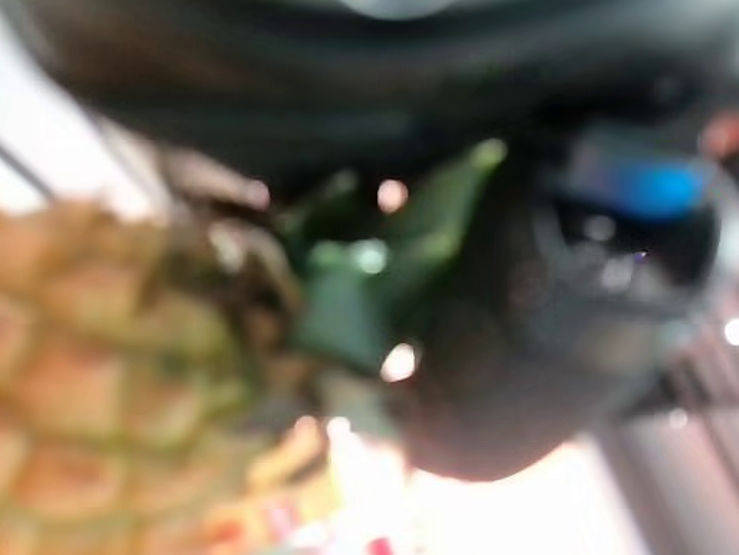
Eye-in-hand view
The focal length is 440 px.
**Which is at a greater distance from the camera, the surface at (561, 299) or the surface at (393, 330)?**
surface at (393, 330)

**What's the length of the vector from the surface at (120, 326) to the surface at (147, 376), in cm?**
1.1

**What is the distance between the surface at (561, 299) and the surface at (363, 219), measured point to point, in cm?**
4.4

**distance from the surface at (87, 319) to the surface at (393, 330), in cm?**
5.9

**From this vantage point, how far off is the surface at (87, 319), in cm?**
8.8

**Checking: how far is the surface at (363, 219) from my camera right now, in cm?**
9.0

